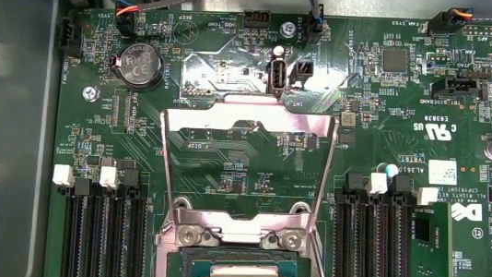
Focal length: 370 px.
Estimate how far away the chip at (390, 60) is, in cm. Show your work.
True size ≈ 1.2 cm
Edges: (382, 60), (406, 60)
Size in pixels = 406 - 382 = 24 px
Distance = focal length × true size / size in pixels = 370 × 1.2 / 24 = 18.5 cm
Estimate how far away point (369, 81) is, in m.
0.175
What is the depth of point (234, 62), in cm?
17.7
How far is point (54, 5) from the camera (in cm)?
17.3
